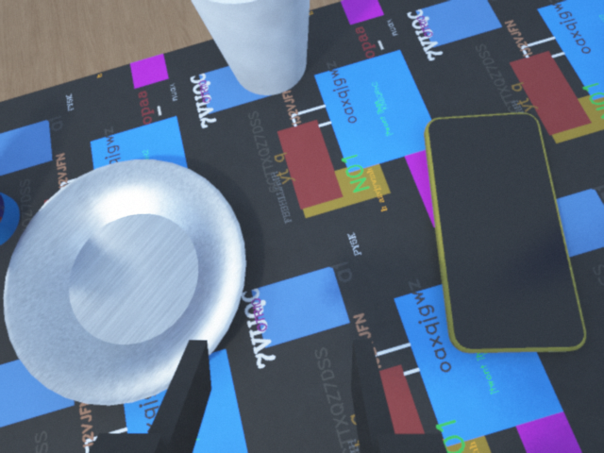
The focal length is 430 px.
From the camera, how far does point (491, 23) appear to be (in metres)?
0.331

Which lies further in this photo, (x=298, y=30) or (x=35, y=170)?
(x=35, y=170)

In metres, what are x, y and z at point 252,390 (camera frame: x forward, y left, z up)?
(0.261, 0.030, -0.099)

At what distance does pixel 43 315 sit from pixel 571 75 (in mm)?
396

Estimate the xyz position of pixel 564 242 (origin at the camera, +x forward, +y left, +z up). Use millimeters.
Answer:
(265, -161, -10)

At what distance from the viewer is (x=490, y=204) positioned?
0.908ft

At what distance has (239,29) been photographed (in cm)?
25.5

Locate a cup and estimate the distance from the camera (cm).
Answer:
[260,40], 26.4 cm

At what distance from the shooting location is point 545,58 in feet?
1.039

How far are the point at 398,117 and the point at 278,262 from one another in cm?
13.6

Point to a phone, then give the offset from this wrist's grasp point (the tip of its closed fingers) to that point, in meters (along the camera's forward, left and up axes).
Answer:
(500, 237), offset (0.097, -0.132, 0.048)

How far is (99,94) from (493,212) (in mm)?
306

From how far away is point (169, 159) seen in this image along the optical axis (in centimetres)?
31.9

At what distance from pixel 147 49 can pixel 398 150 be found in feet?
3.762

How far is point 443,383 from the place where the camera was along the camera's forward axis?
253mm

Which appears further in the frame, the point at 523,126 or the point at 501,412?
the point at 523,126

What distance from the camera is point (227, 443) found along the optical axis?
0.830 ft

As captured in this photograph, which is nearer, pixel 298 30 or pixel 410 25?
pixel 298 30

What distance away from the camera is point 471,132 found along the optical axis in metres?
0.294

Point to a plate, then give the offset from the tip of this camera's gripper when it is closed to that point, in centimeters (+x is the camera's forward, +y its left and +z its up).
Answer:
(123,280), offset (11.5, 11.0, 1.9)
